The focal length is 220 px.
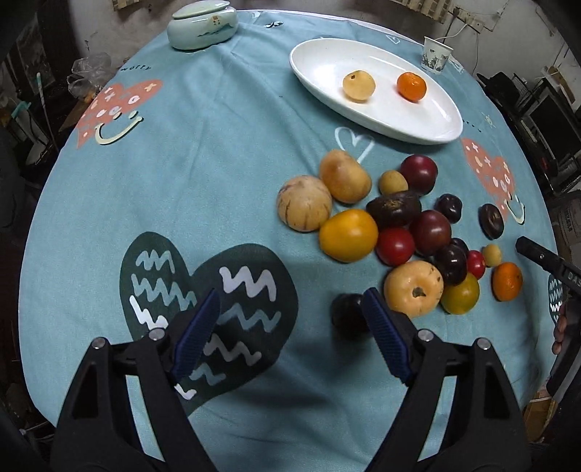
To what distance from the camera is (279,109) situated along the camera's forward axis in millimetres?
210

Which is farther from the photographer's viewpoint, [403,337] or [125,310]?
[125,310]

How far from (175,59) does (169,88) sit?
0.11m

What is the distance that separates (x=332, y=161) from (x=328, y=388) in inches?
6.48

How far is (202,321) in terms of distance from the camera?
0.291 feet

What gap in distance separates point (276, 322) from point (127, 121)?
0.28 metres

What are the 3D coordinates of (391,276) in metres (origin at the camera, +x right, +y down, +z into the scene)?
(0.073, 0.033, 0.147)

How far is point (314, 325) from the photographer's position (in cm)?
14.4

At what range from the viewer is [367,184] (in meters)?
0.16

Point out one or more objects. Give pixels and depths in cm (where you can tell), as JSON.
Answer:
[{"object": "white oval plate", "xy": [326, 60], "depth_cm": 26.5}, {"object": "patterned blue cloth", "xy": [181, 181], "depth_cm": 17.3}, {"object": "small orange", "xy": [410, 86], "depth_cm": 23.0}, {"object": "pale yellow fruit", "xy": [358, 85], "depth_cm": 20.5}, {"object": "paper cup", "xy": [435, 54]}, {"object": "pale green lidded jar", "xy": [203, 25]}]

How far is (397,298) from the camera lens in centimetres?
13.9

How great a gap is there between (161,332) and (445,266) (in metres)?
0.17

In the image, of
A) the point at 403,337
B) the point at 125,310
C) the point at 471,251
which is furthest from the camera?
the point at 471,251

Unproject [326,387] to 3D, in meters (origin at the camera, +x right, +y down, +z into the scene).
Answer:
(0.025, 0.111, 0.128)

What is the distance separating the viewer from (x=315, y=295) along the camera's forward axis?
0.15 meters

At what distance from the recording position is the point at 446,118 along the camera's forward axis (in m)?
0.24

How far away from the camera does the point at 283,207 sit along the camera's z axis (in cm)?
15.4

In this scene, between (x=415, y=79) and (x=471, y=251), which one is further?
(x=415, y=79)
